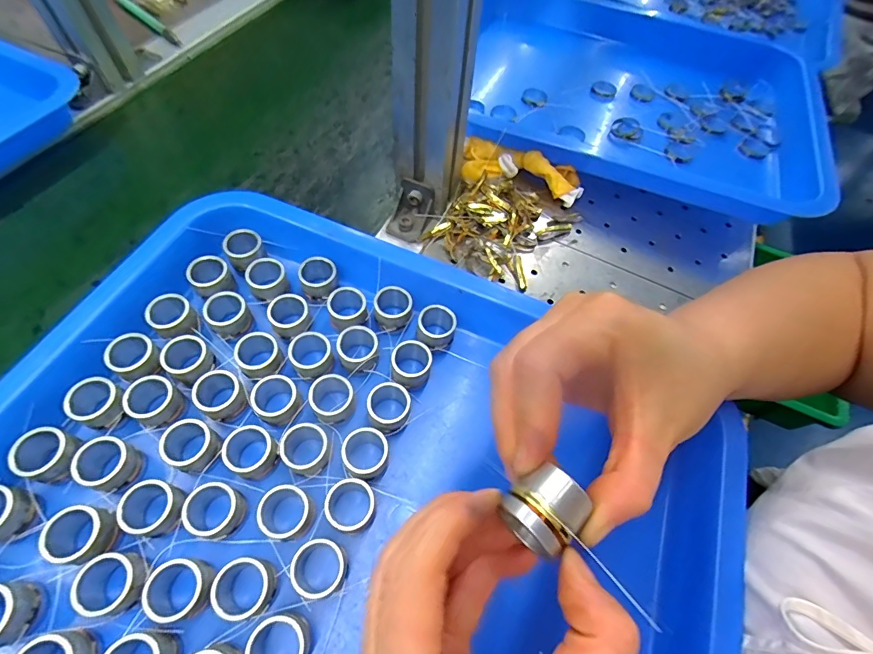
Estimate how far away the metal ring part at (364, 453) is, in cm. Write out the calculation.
Endpoints: (366, 426), (366, 480)
Actual span ≈ 3.0 cm
Span in the image = 480 - 426 = 54 px
Focal length ≈ 430 px
Distance = focal length × actual span / span in the image = 430 × 3.0 / 54 = 23.9 cm
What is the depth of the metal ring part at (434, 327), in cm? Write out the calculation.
Endpoints: (436, 304), (436, 350)
Actual span ≈ 3.0 cm
Span in the image = 350 - 304 = 46 px
Distance = focal length × actual span / span in the image = 430 × 3.0 / 46 = 28.0 cm
